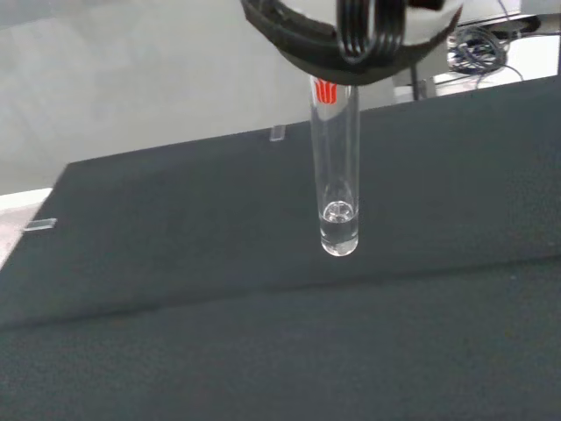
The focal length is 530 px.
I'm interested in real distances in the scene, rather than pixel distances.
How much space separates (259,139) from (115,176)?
220 mm

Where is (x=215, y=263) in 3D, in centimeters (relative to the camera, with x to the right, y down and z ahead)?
(-7.6, 5.9, 59.8)

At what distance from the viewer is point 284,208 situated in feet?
2.129

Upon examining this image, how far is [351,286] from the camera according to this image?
0.527m

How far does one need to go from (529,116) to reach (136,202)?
524 millimetres

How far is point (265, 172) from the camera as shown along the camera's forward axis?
28.30 inches

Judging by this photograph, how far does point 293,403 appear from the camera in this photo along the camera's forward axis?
1.453ft

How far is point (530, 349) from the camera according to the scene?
1.426 feet

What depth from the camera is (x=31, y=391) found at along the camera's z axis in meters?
0.515

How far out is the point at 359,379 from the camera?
17.61 inches

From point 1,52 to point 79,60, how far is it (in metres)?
0.179

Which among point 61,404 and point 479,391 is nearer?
point 479,391

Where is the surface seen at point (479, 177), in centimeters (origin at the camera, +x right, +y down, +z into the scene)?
(22.3, -3.8, 61.2)

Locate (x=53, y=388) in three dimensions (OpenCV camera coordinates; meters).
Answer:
(-0.217, 0.168, 0.513)

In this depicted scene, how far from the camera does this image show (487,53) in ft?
7.983

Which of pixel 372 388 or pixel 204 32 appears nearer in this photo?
pixel 372 388

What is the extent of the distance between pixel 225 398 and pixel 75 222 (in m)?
0.379

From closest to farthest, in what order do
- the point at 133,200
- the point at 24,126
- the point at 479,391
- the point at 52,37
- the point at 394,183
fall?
the point at 479,391, the point at 394,183, the point at 133,200, the point at 52,37, the point at 24,126

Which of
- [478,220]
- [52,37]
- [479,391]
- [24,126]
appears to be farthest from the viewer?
[24,126]

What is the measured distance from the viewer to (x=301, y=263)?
56.8 cm

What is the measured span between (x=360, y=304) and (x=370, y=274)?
0.039 metres

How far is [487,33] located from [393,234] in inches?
86.72

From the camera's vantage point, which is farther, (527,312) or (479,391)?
(527,312)
